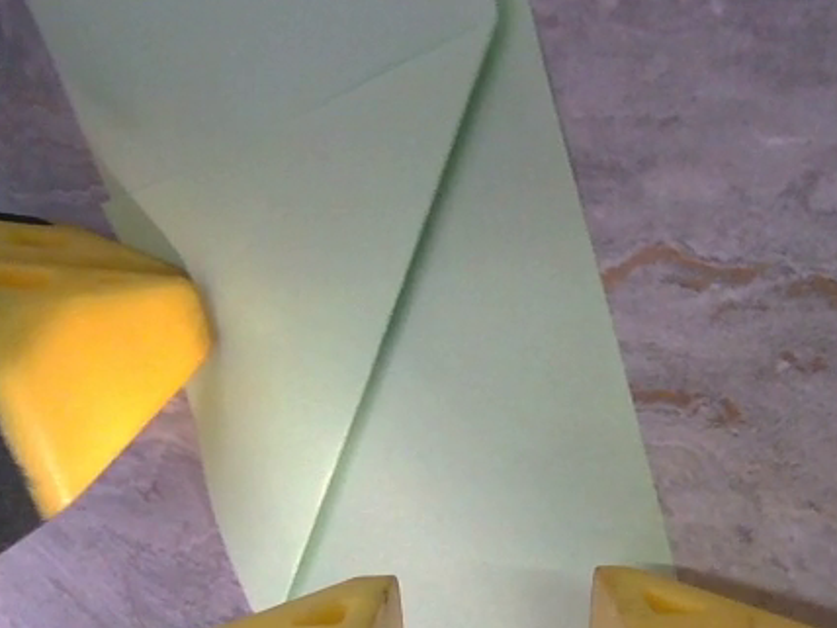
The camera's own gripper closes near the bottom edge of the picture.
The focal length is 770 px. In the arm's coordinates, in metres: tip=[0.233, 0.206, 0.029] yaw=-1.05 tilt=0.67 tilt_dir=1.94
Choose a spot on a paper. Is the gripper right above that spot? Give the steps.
Paper: pixel (450, 380)
Where the gripper would land: (567, 545)
Gap right in the picture ≈ -0.019 m
Gap up in the picture ≈ 0.020 m
Picture right, in the arm's axes = (cos(yaw), sin(yaw)) = (cos(-1.05), sin(-1.05)) = (0.498, -0.867)
Picture up, in the arm's axes = (-sin(yaw), cos(yaw)) = (0.867, 0.498)
Move = gap right × picture right + gap up × picture up = -0.019 × (0.498, -0.867) + 0.020 × (0.867, 0.498) = (0.008, 0.026) m
Target = tip + move = (0.233, 0.206) + (0.008, 0.026) = (0.241, 0.232) m
Length of the move = √(0.008² + 0.026²) = 0.027 m
Lined up (within 0.02 m)? 0.027 ≥ 0.02, so no
